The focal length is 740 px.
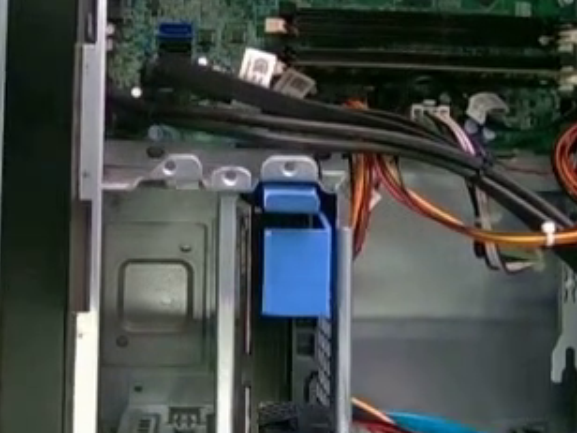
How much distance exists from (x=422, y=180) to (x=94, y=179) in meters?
0.222

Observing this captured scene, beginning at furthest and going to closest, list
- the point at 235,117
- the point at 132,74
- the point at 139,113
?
the point at 132,74 → the point at 139,113 → the point at 235,117

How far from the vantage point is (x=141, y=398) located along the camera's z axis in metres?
0.377

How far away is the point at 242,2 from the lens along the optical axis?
1.180ft

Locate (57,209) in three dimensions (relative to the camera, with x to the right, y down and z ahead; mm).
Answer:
(-64, -2, 202)

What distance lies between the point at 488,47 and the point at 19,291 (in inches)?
10.44

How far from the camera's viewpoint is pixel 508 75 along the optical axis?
0.353 meters

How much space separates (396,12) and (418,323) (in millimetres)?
160

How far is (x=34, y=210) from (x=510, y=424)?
296 mm

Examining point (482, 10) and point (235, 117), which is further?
point (482, 10)

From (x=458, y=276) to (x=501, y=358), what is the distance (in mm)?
49

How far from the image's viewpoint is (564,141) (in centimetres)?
35.6

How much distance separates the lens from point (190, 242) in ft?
1.234

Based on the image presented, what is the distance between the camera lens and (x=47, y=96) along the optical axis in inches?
7.87

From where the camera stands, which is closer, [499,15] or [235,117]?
[235,117]

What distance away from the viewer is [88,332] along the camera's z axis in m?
0.212

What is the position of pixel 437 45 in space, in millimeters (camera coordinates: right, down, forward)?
(74, -85, 365)

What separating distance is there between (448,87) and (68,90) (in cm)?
21.4

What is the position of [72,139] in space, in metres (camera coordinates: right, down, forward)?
(-0.060, -0.021, 0.202)

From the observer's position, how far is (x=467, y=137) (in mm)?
332

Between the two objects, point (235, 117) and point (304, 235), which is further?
point (235, 117)

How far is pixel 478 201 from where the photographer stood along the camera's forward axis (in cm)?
32.7

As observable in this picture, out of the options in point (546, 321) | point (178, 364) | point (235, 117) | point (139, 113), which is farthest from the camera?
point (546, 321)
